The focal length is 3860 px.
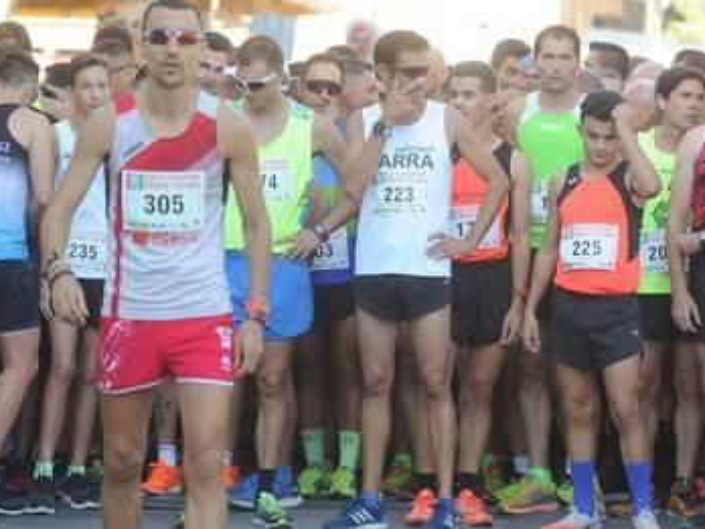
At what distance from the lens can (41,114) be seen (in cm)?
1751

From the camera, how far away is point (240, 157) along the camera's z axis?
12351 millimetres

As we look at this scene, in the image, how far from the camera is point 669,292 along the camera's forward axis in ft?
58.3

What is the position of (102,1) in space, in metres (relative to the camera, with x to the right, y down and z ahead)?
(-3.13, -3.30, 48.28)

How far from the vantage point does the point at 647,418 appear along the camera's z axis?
705 inches

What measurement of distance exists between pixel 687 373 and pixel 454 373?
1618 millimetres

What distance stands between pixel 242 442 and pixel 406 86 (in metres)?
3.29

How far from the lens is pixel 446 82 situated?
774 inches

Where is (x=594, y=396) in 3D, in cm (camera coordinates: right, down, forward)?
(104, 57, 1655)

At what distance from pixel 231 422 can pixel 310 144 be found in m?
1.42

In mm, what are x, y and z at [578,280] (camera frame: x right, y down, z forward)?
(967, 69, 16503)

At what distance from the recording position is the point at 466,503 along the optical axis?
1719cm

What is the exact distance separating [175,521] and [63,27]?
24.5 metres

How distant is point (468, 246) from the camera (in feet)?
55.2

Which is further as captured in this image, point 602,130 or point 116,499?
point 602,130

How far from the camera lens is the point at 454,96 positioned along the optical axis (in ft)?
58.6

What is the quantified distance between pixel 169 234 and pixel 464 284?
5.79 metres

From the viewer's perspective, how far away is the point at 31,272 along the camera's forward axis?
17.7 metres

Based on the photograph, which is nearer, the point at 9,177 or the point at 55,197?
the point at 55,197

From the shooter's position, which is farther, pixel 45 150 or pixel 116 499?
pixel 45 150

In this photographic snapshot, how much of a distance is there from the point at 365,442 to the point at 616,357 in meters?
1.22
